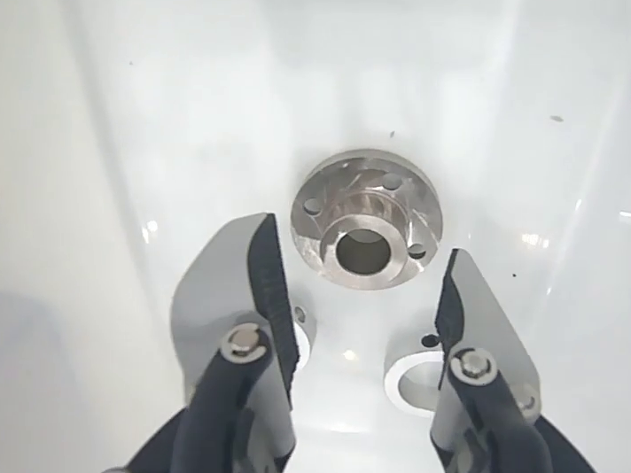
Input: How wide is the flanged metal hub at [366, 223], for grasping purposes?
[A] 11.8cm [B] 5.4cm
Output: [B]
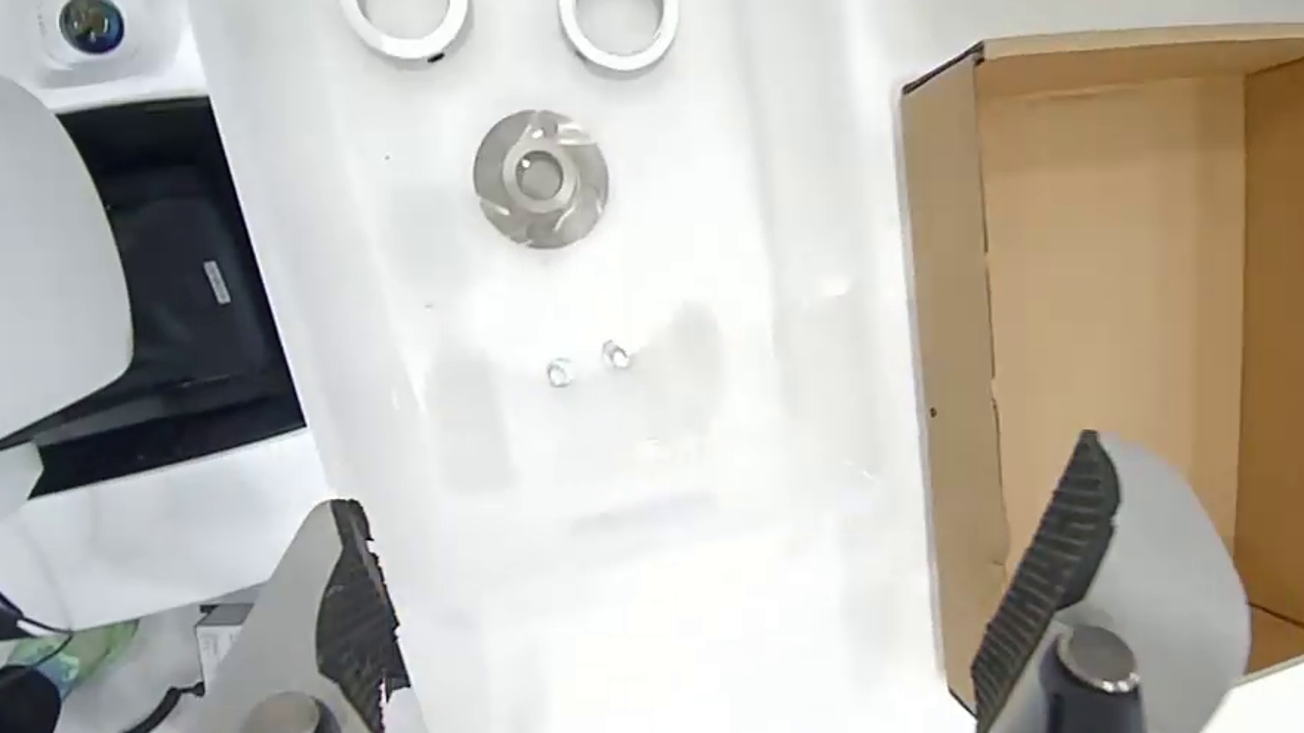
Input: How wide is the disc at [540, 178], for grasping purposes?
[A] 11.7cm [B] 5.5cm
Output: [B]
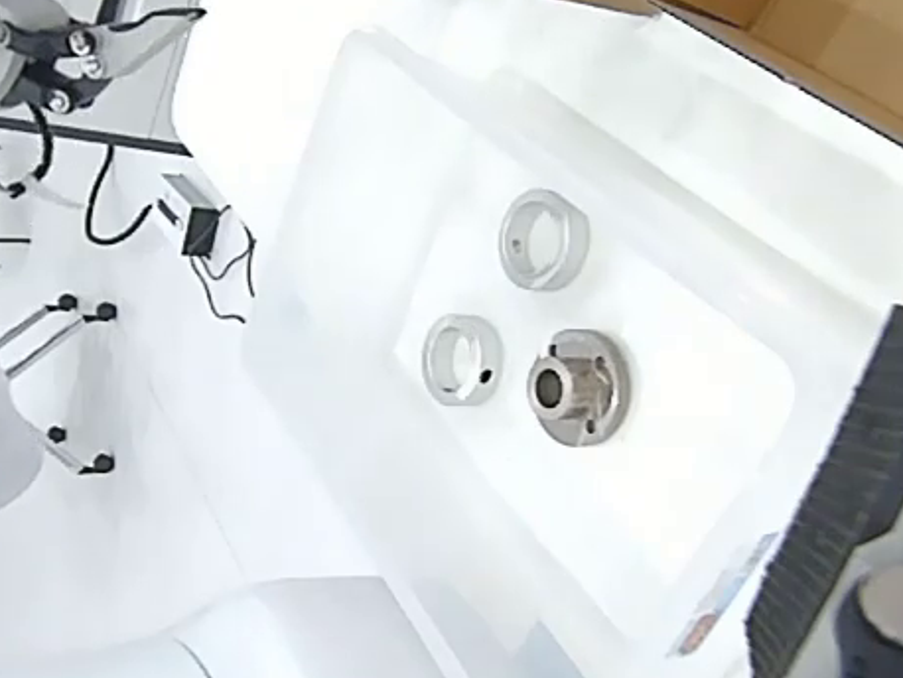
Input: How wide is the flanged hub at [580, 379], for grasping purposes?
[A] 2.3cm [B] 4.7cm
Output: [B]
